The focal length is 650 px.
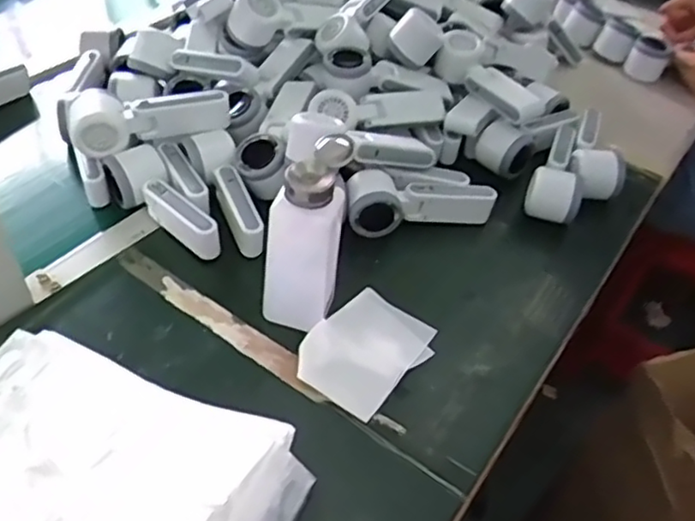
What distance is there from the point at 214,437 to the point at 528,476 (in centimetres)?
116.1

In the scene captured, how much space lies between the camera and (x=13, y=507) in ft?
1.36

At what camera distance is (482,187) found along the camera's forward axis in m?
0.72

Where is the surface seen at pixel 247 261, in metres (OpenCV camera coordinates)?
(-0.104, 0.001, 0.673)

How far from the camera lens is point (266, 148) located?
2.357 feet

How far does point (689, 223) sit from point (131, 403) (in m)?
0.97

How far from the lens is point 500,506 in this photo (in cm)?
146.4

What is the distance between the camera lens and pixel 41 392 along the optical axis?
0.48 m

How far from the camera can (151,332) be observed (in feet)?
1.94

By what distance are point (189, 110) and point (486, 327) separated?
395mm

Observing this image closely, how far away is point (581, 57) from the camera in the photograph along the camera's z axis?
3.349 feet

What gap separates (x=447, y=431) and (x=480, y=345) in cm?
10.2

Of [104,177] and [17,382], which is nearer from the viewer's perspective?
[17,382]

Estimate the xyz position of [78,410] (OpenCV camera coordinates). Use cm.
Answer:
(-19.3, 10.8, 46.7)

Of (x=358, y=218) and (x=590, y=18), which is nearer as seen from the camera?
(x=358, y=218)

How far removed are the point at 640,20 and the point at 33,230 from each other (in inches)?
37.63

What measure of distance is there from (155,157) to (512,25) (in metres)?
0.56

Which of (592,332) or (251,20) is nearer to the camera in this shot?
(251,20)

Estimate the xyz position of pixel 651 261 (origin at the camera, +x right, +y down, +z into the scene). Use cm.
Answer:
(55.3, 0.2, 118.6)

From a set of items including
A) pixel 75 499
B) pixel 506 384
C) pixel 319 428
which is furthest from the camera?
pixel 506 384

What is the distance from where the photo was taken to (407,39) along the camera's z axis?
797 millimetres

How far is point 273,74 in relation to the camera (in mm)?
800

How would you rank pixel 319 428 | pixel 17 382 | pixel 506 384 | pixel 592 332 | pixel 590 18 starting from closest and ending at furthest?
pixel 17 382, pixel 319 428, pixel 506 384, pixel 590 18, pixel 592 332
